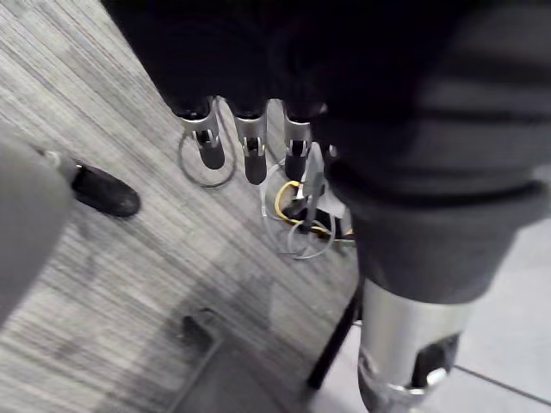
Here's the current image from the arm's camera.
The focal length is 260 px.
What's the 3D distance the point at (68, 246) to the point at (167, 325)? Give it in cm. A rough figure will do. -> 25 centimetres
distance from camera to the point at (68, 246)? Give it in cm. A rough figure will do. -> 47 centimetres
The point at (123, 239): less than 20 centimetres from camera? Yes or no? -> no
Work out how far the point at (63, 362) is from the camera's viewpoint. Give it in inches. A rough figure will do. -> 18 inches
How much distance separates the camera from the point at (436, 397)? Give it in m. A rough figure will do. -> 0.53 metres
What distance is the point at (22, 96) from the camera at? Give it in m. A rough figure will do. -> 0.45 metres
